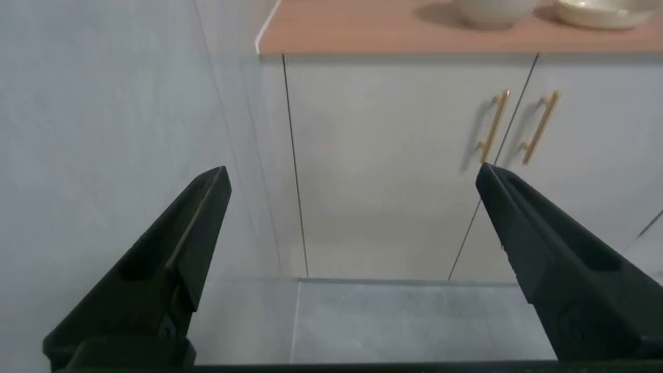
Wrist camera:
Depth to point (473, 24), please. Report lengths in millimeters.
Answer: 528 mm
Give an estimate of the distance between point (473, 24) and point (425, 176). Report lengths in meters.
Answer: 0.280 m
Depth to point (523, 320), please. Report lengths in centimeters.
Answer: 94.1 cm
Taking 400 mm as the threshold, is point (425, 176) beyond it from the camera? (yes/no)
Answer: yes
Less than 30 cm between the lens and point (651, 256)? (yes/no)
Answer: no
